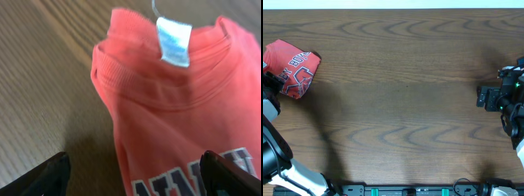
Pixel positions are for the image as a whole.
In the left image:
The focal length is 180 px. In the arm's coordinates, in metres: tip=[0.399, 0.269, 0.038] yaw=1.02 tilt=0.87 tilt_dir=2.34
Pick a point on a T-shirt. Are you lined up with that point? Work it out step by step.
T-shirt: at (206, 125)
Spot straight below the gripper: (119, 163)
Error right in the image ≈ 0.059 m
Error up in the image ≈ 0.026 m
Image right, in the arm's axes = (cos(yaw), sin(yaw)) = (cos(1.02), sin(1.02)) = (0.523, 0.852)
Image up, in the arm's axes = (-sin(yaw), cos(yaw)) = (-0.852, 0.523)
Move = error right × image right + error up × image up = 0.059 × (0.523, 0.852) + 0.026 × (-0.852, 0.523) = (0.009, 0.064) m
Target = tip + move = (0.399, 0.269) + (0.009, 0.064) = (0.408, 0.333) m
Length of the move = √(0.009² + 0.064²) = 0.065 m
Lined up (within 0.02 m)? 0.065 ≥ 0.02, so no
